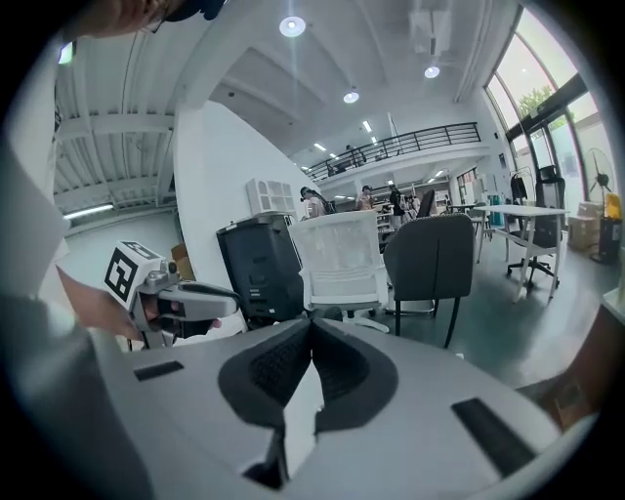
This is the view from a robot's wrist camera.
Along the camera's viewing axis, the black cabinet at column 258, row 270 is 1137 mm out.
The black cabinet at column 258, row 270 lies at a distance from the dark chair at column 430, row 259 of about 1116 mm.
Depth-wise, of the dark chair at column 430, row 259 and the white chair at column 342, row 259, the nearer is the dark chair.
The depth at point column 190, row 299 is 143 mm.
The extra depth of point column 220, row 237 over point column 418, row 336 is 361 mm.
